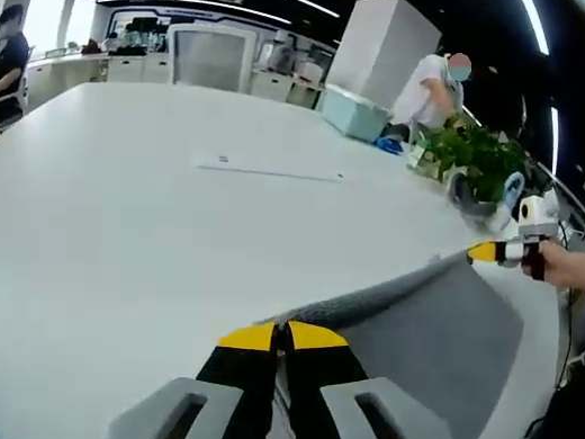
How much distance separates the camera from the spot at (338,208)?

31.7 cm.

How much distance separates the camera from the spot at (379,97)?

286.7 cm.

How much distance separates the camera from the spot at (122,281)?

13.4 cm.

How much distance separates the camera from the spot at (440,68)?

95.8 cm.

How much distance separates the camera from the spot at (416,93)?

113.0 cm.

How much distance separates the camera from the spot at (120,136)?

28.5 cm.

